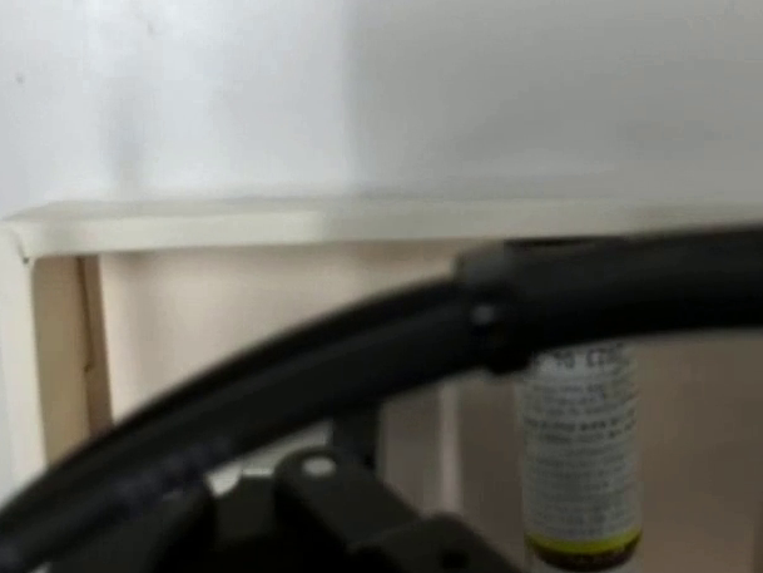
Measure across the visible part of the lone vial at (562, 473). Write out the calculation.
Real span ~ 2.3 cm
Edge pixels: (521, 476), (640, 470)
Span in pixels = sqrt((640 - 521)**2 + (476 - 470)**2) = 119 px
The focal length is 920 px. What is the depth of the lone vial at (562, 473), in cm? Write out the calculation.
Distance from the camera = focal length * real span / span in pixels = 920 * 2.3 / 119 = 17.8 cm
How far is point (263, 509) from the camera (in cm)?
11.8
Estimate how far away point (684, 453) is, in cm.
19.5
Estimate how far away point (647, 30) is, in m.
0.177
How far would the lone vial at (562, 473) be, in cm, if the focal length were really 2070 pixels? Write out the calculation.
Distance from the camera = focal length * real span / span in pixels = 2070 * 2.3 / 119 = 40.0 cm
